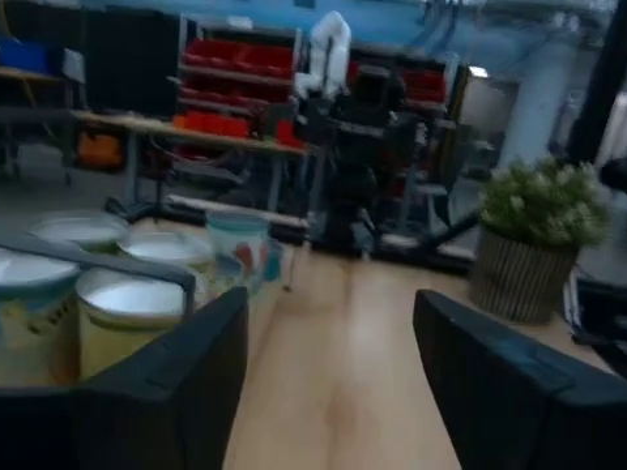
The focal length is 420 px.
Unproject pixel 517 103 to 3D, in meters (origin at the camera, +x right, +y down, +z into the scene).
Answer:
(2.370, -1.523, 4.962)

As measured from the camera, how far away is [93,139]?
4.648m

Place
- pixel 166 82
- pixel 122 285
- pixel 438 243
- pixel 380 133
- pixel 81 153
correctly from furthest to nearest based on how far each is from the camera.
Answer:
1. pixel 81 153
2. pixel 166 82
3. pixel 438 243
4. pixel 380 133
5. pixel 122 285

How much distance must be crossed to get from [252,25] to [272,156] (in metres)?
1.833

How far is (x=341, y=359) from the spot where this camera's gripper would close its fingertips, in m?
0.368

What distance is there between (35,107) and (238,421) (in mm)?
4504

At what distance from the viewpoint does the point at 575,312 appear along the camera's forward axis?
675 millimetres

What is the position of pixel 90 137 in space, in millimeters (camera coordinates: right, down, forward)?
(-2488, -1086, 4640)

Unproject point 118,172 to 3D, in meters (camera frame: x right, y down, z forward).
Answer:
(-2.369, -0.751, 5.053)

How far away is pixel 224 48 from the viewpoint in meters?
4.231

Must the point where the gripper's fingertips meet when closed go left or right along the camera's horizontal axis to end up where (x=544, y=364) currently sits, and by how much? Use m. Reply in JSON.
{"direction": "right", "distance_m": 0.030}

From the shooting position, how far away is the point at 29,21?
3.990 metres

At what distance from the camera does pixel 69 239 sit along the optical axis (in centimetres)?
28.2

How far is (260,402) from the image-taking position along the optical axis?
37.3cm

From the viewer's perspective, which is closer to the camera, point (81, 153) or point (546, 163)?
point (546, 163)

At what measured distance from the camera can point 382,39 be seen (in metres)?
4.567

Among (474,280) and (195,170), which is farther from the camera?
(195,170)

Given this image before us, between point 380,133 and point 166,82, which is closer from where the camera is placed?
point 380,133

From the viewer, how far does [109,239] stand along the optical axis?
29.5cm

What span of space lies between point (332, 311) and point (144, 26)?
4.493 metres

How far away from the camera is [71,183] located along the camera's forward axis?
4.379 m

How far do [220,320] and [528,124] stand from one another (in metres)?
5.690

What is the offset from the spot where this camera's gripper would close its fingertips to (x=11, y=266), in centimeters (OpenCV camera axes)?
(-17.9, -0.2, 12.3)

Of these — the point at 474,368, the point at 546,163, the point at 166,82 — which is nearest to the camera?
the point at 474,368

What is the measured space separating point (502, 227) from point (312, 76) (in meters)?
2.468

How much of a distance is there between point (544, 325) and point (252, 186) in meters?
3.317

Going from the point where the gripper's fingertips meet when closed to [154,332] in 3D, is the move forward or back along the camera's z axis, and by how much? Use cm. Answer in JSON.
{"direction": "forward", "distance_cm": 10.4}
